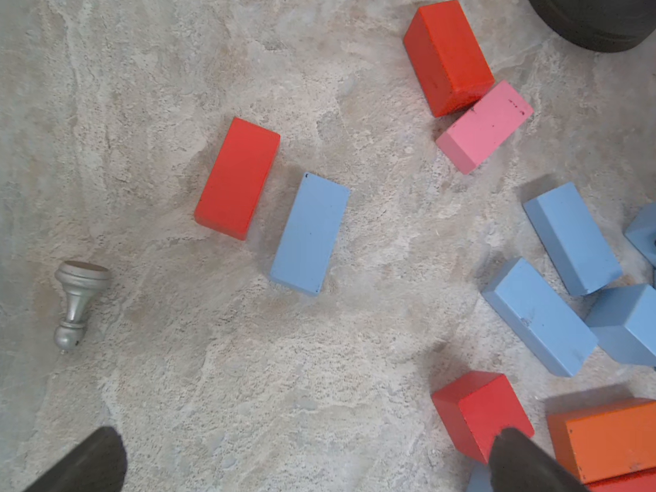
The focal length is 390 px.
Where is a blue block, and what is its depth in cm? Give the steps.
Position in the image: (577, 246)
Opposite edges: (548, 253), (597, 227)
Size in pixels = √((597 − 548)² + (253 − 227)²) = 55 px
Real size ≈ 3.1 cm
Depth = focal length × real size / size in pixels = 390 × 3.1 / 55 = 22.0 cm
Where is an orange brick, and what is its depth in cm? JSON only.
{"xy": [615, 439], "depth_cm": 20.1}
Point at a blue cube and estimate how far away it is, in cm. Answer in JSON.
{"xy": [635, 322], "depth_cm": 20.4}
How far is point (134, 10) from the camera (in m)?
0.25
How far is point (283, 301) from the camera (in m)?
0.21
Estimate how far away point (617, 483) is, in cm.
19.5
